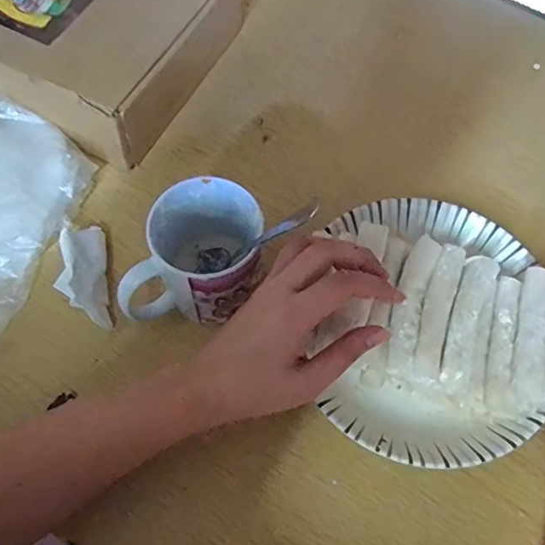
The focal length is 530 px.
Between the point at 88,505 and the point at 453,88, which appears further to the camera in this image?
the point at 453,88

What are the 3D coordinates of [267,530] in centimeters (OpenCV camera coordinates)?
(-0.3, 18.4, 37.2)

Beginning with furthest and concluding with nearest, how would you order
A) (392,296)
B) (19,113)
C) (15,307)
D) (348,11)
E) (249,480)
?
(348,11), (19,113), (15,307), (249,480), (392,296)

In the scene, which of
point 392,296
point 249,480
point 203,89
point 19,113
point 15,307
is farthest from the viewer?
point 203,89

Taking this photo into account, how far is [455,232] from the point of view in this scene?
449 mm

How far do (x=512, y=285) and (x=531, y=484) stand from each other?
5.90 inches

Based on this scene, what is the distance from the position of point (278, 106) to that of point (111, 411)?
333 mm

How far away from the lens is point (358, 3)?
60.9 cm

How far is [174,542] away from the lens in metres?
0.367

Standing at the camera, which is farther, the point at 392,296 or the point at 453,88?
the point at 453,88

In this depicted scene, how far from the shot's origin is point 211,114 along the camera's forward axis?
1.692 feet

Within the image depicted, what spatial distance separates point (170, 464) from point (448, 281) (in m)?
0.247

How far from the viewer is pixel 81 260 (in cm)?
42.3

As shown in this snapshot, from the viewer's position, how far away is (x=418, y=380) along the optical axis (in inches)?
14.65

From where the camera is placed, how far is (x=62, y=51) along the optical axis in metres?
0.447

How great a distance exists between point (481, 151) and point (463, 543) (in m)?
0.357

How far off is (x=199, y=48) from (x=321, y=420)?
1.187ft

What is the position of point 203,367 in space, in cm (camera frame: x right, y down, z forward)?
(-4.5, 6.2, 34.4)

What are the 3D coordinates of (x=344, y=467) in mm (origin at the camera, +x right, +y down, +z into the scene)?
(54, 145, 386)

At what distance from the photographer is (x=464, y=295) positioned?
395mm

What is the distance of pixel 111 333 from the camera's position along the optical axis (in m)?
0.429

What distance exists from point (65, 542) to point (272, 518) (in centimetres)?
14.0
